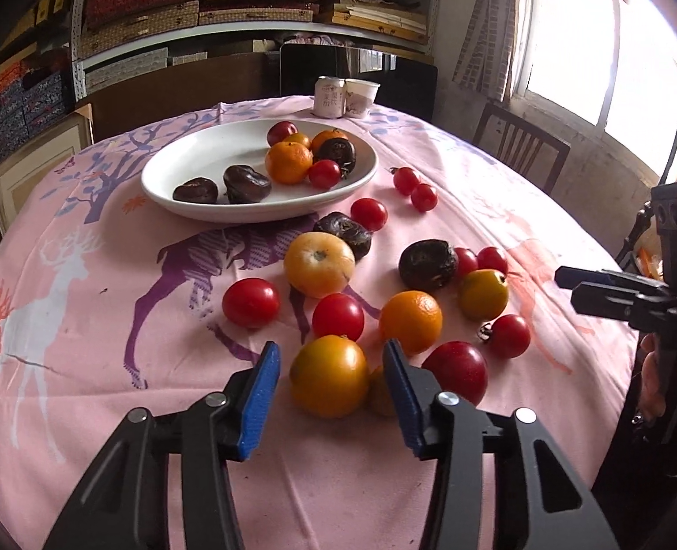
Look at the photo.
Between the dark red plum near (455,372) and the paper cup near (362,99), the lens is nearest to the dark red plum.
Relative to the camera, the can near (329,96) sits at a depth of 46.4 cm.
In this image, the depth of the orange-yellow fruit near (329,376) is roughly 10.9 cm.
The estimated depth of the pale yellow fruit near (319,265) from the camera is 15.8 cm.
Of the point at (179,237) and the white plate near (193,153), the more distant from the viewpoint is the white plate near (193,153).
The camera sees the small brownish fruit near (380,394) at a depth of 11.7 cm.
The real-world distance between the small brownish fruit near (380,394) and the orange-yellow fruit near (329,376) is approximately 2.8 cm.
